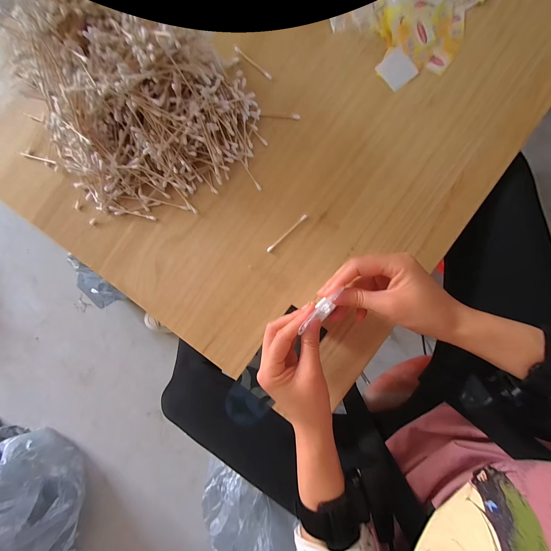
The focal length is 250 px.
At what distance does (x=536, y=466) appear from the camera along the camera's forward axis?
0.573ft

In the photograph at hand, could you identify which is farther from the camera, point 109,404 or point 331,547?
point 109,404

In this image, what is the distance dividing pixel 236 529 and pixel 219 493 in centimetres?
8.5

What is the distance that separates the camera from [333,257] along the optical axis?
33.0cm

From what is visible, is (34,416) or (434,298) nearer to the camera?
(434,298)

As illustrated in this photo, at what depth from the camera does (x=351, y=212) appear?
0.33m

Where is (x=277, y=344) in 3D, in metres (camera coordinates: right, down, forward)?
(0.002, 0.069, 0.247)

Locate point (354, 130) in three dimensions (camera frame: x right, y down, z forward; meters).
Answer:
(0.106, -0.194, 0.329)

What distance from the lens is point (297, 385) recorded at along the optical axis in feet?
0.79

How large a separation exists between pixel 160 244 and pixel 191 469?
0.93 metres

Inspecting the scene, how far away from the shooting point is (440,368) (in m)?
0.34

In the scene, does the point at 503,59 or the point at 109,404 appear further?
the point at 109,404

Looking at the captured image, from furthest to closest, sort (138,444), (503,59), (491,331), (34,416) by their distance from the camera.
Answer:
(34,416), (138,444), (503,59), (491,331)

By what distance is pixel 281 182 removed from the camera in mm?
339

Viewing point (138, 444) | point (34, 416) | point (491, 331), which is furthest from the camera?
point (34, 416)

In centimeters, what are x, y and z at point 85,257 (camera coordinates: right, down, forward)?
(-28.8, -2.7, 37.4)

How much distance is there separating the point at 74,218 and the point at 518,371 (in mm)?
567

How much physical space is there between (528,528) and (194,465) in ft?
3.31

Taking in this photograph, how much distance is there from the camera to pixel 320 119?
33.4 cm

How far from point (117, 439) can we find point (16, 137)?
945 mm

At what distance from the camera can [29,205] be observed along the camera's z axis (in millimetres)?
381

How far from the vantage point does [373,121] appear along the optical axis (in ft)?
1.07

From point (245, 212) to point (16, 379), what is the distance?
4.111 ft
